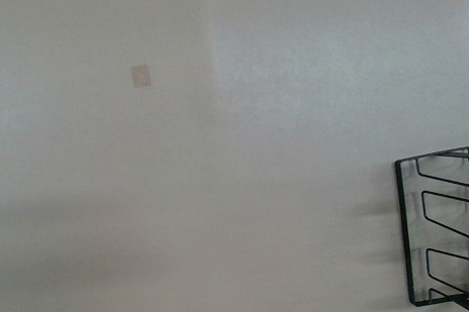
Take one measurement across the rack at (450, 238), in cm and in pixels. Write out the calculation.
Actual size ≈ 22.7 cm
Edge pixels: (447, 150), (447, 301)
Size in the image = 301 - 150 = 151 px
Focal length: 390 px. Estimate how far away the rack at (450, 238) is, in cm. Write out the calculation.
Distance = focal length * actual size / size in the image = 390 * 22.7 / 151 = 58.6 cm
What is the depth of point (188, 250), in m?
0.580
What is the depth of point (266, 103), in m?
0.552
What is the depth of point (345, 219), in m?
0.576
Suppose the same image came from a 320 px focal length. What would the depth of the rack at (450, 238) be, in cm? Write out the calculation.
Distance = focal length * actual size / size in the image = 320 * 22.7 / 151 = 48.1 cm
